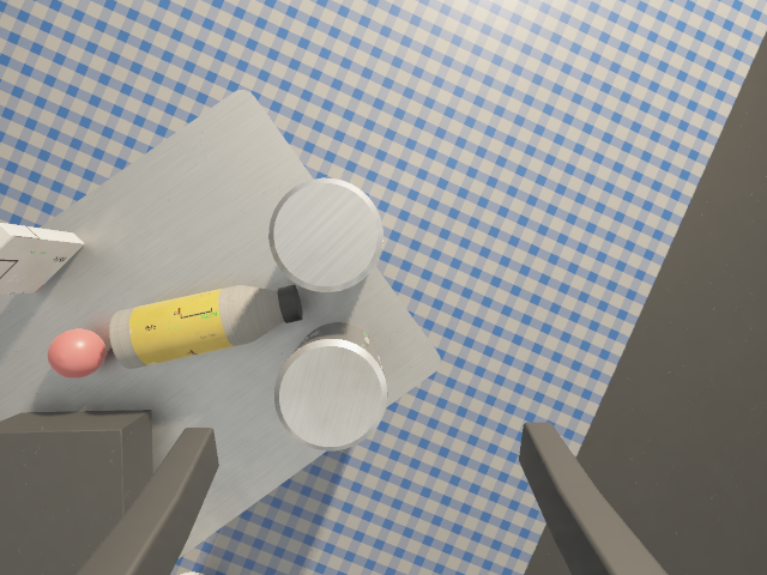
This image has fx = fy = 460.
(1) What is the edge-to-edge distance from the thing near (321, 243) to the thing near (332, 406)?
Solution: 30 mm
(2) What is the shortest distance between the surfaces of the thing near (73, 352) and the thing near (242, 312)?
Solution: 23 mm
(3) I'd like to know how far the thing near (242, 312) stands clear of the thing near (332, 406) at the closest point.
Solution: 13 mm
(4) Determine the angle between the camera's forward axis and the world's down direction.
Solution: 4 deg
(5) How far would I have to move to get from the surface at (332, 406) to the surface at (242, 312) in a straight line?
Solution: 111 mm
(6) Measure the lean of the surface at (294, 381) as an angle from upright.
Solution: 90 deg
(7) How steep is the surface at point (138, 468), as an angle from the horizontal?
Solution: 90 deg
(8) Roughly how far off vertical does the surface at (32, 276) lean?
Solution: 0 deg
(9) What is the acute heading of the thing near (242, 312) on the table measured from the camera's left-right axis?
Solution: 12 deg
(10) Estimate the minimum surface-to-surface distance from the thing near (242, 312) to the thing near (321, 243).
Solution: 9 mm
